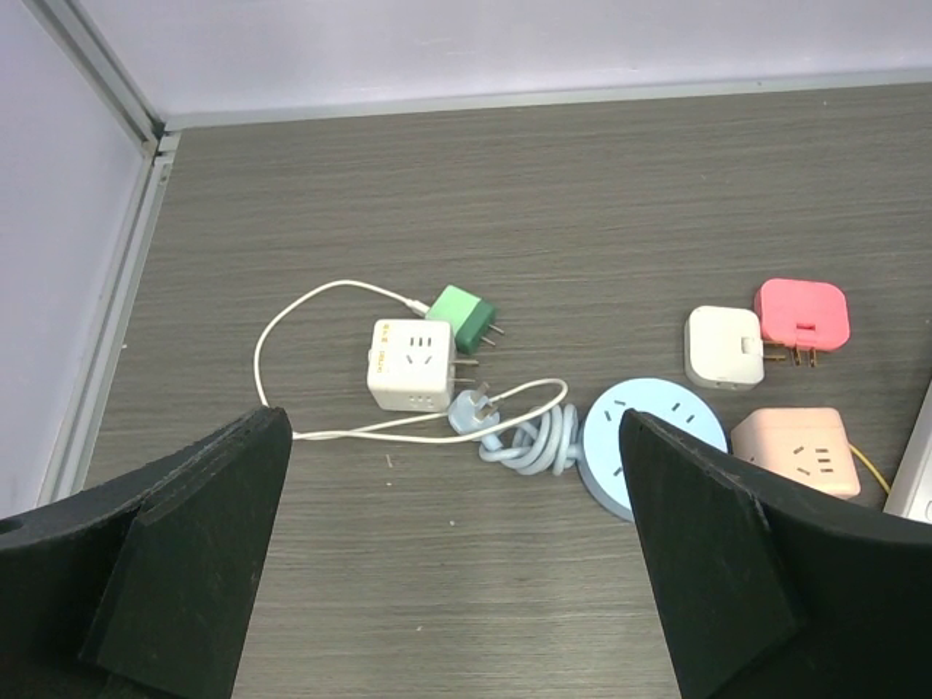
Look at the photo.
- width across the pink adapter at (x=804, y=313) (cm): 6.7
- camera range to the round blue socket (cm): 41.0
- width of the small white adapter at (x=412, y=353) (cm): 6.0
